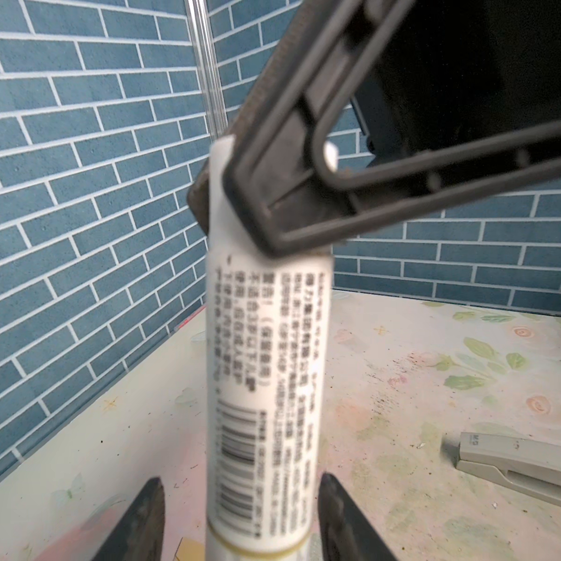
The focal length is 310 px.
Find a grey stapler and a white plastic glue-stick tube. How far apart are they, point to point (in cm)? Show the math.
Grey stapler: pixel (542, 470), depth ≈ 29.7 cm
White plastic glue-stick tube: pixel (267, 297), depth ≈ 6.2 cm
Offset across the image ≈ 31.8 cm
Depth offset = 29.7 − 6.2 = 23.5 cm
Distance = √(offset across the image² + depth offset²) = √(31.8² + 23.5²) = 39.5 cm
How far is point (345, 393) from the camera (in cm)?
46.3
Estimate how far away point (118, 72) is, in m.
0.546
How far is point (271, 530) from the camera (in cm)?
7.4
